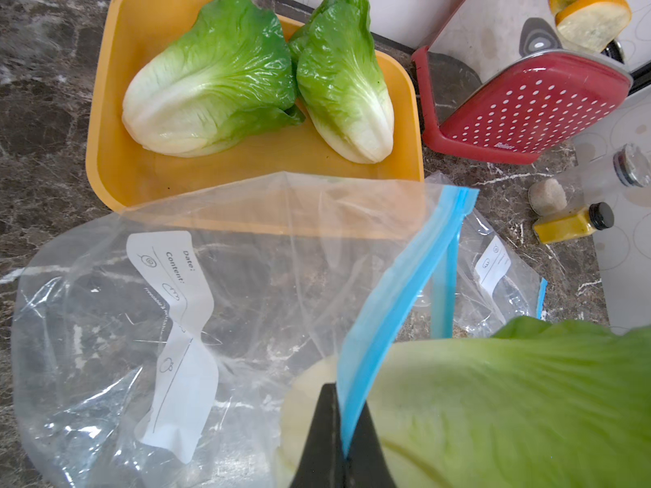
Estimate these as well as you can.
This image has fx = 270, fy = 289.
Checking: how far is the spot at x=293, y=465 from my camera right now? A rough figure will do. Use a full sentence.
The distance from the camera to the spot at x=293, y=465 is 6 inches.
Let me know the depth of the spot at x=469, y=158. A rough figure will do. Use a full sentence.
In camera coordinates, the spot at x=469, y=158 has a depth of 19 inches.
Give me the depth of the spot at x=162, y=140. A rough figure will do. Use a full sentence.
The spot at x=162, y=140 lies at roughly 11 inches from the camera.
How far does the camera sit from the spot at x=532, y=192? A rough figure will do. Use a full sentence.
The spot at x=532, y=192 lies at roughly 21 inches from the camera.
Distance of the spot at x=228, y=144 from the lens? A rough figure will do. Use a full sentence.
Looking through the camera, the spot at x=228, y=144 is about 13 inches away.
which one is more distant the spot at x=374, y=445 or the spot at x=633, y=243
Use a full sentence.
Between the spot at x=633, y=243 and the spot at x=374, y=445, the one that lies farther from the camera is the spot at x=633, y=243.
